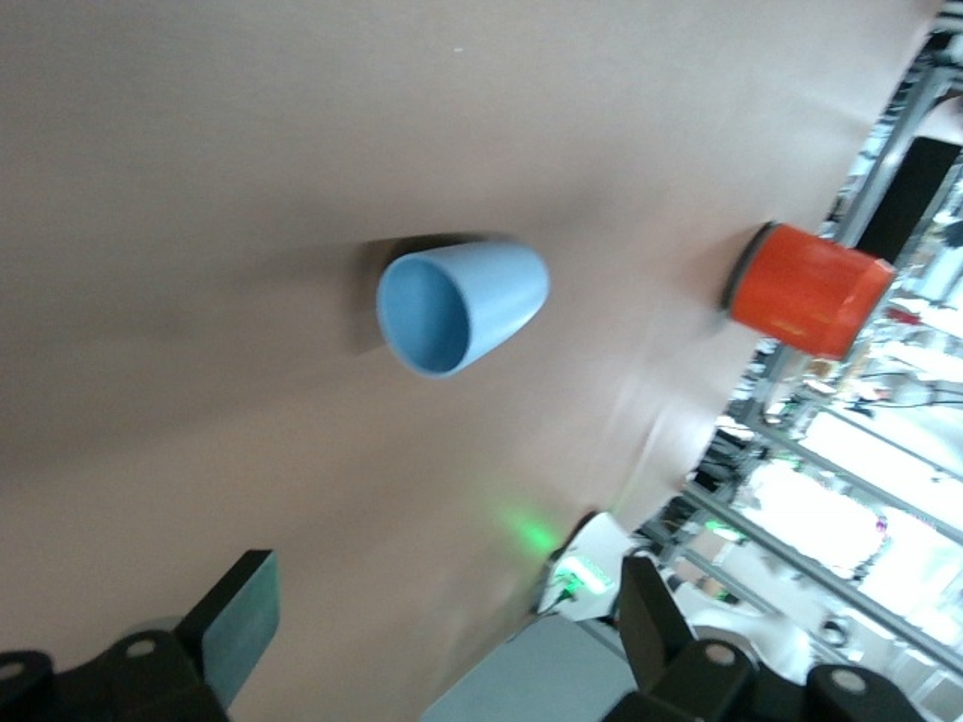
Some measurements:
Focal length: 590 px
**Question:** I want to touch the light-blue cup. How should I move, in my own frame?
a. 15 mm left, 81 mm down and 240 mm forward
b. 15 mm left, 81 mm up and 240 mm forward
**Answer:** b

